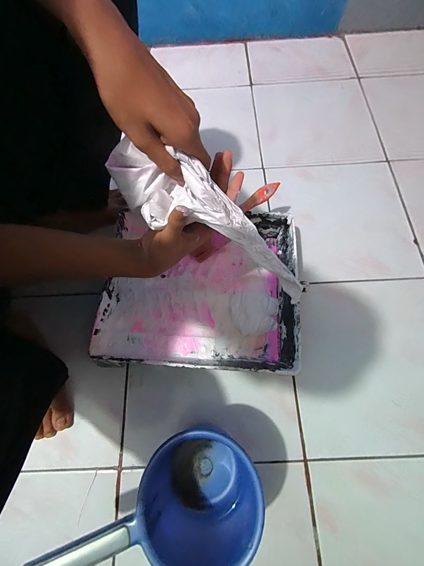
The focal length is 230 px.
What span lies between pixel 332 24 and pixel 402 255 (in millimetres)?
743

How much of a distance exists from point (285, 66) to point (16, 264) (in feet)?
2.873

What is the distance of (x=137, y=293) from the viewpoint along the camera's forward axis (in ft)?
1.430

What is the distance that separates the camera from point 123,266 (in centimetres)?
31.4

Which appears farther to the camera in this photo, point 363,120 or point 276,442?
point 363,120

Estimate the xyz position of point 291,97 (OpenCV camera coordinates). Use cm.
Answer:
(22.7, -52.6, 66.8)

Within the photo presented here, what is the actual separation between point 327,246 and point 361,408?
0.314m

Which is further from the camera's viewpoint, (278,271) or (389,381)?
(389,381)

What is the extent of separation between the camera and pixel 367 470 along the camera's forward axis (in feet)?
1.236

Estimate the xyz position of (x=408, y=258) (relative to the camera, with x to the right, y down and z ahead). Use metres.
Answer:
(0.407, -0.050, 0.488)

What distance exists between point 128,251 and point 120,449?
13.24 inches

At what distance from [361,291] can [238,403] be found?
12.59 inches

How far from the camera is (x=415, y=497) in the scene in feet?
1.205

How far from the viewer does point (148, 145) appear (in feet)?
0.742

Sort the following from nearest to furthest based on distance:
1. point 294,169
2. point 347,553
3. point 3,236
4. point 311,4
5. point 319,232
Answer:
point 3,236 → point 347,553 → point 319,232 → point 294,169 → point 311,4

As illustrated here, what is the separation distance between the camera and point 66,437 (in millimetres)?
405

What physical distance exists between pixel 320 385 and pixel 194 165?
0.410 meters

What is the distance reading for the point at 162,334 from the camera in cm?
42.3

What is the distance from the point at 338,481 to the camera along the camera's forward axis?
0.374 meters

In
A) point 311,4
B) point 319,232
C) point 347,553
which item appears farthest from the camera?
point 311,4

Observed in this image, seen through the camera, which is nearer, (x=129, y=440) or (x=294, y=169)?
(x=129, y=440)

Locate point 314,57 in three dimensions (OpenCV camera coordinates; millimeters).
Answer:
(308, -681, 709)

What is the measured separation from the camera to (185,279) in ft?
1.496
